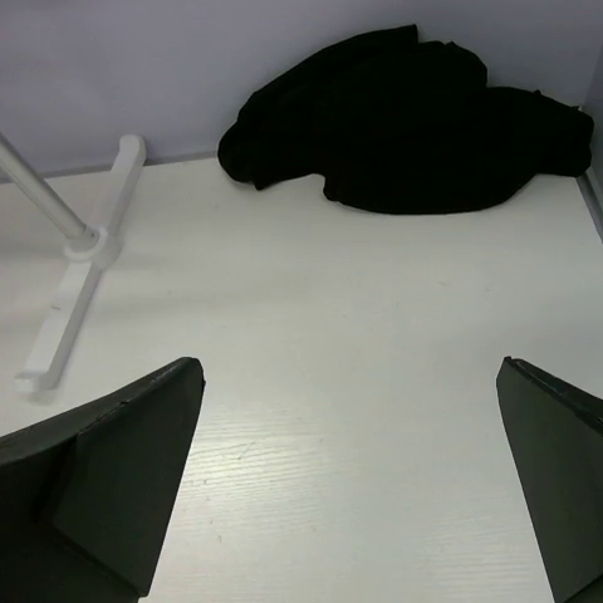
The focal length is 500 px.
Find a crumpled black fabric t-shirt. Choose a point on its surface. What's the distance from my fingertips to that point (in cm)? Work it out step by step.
Where the fingertips would meet: at (347, 368), depth: about 14.9 cm
Crumpled black fabric t-shirt: at (402, 119), depth: about 56.0 cm
Forward = object depth - fingertip depth = 56.0 - 14.9 = 41.1 cm
Right of the fingertips: about 6.3 cm
Down from the fingertips: about -22.4 cm
Straight-line distance = sqrt(forward^2 + right^2 + down^2) = sqrt(41.1^2 + 6.3^2 + (-22.4)^2) = 47.2 cm
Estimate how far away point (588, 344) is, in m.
0.469
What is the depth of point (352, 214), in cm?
58.9
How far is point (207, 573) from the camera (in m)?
0.397
